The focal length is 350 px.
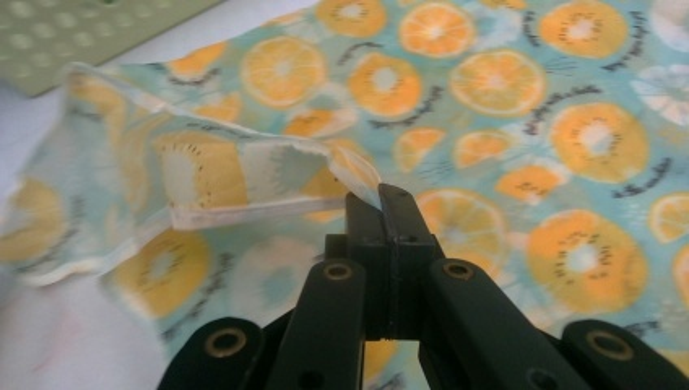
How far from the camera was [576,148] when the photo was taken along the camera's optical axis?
0.601 ft

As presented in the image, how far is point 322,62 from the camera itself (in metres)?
0.225

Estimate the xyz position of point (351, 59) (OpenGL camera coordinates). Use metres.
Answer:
(0.005, 0.086, -0.224)

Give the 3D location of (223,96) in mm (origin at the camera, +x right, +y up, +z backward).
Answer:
(-76, 62, -223)

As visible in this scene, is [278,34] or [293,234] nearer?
[293,234]

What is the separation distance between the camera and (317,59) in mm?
226

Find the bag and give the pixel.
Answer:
(268,205)

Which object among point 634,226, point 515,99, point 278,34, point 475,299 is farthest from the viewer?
point 278,34

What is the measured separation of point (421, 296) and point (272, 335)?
0.114ft

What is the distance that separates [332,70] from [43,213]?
0.178 m

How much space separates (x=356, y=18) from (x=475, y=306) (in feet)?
0.735

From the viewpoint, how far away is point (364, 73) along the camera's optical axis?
0.219 m

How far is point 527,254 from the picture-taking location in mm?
165

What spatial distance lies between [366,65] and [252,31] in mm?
83

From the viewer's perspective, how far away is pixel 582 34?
212mm

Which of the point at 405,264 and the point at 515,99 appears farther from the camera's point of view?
the point at 515,99

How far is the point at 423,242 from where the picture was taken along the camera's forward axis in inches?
3.22

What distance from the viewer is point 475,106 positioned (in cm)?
20.2
